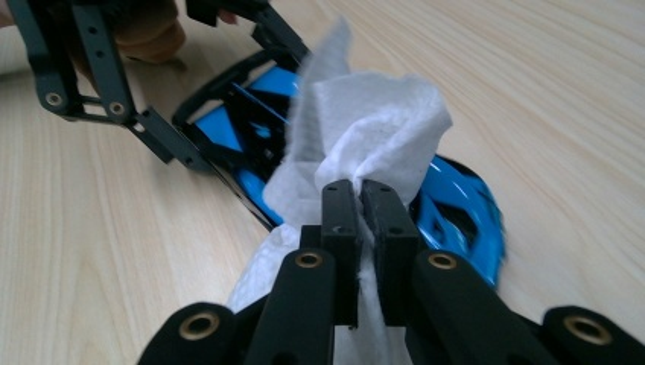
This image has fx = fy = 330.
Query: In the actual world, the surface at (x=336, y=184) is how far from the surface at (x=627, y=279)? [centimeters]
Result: about 10.8 cm
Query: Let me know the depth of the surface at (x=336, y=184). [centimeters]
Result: about 9.5 cm
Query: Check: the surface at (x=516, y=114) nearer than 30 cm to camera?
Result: yes
